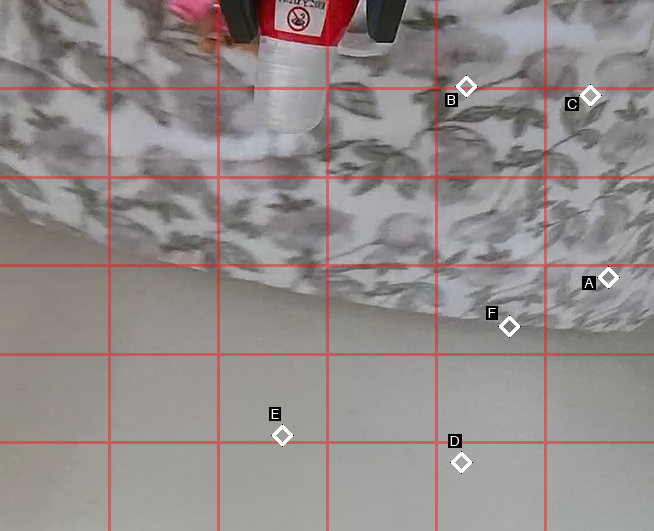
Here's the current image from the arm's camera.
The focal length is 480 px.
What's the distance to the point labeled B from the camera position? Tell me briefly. Roughly 317 millimeters from the viewpoint.
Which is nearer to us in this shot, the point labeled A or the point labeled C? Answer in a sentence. I'd say the point labeled C.
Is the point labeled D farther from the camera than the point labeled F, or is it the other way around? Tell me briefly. The point labeled F.
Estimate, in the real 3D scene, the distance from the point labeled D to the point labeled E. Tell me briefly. roughly 205 millimeters
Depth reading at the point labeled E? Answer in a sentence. The camera is 444 millimeters from the point labeled E.
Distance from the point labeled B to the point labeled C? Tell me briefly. Roughly 111 millimeters.
